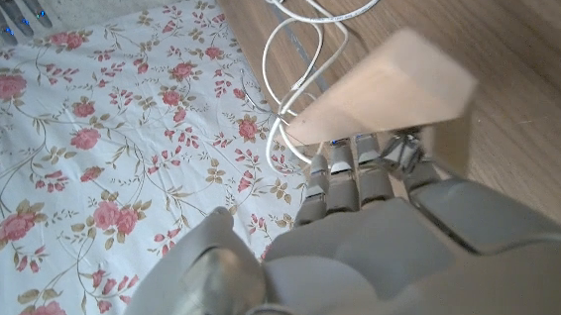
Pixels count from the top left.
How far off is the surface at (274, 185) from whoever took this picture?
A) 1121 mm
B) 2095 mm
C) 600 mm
C
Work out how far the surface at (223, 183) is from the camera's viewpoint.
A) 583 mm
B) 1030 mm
A
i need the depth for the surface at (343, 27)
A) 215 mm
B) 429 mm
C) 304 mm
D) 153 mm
C
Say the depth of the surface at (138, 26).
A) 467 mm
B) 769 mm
B
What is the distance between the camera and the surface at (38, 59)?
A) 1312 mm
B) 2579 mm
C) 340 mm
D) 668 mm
D
